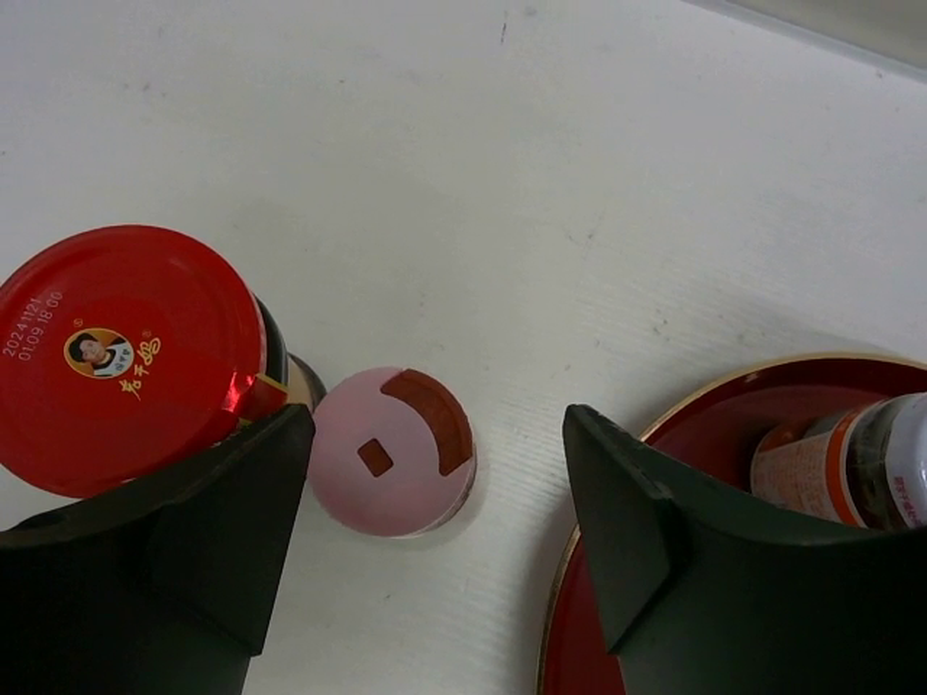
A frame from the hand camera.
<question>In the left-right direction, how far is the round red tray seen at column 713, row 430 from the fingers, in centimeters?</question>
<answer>right: 12.9</answer>
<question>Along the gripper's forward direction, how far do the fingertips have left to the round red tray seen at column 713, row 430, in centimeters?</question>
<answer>6.1</answer>
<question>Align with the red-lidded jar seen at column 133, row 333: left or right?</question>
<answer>left</answer>
